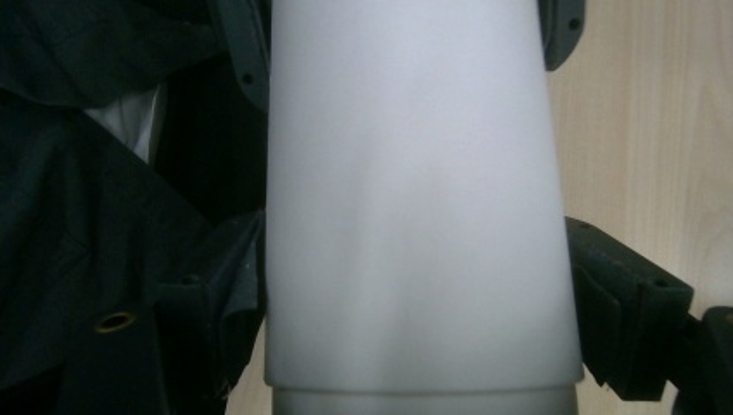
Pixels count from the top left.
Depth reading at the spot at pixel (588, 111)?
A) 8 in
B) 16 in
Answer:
A
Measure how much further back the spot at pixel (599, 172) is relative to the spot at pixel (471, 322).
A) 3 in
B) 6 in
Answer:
B
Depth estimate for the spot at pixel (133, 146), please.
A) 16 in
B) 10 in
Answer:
B
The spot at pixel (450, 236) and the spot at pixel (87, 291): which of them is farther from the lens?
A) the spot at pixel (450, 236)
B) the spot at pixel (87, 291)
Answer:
B
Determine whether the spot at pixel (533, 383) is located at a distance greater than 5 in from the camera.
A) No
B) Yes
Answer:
A
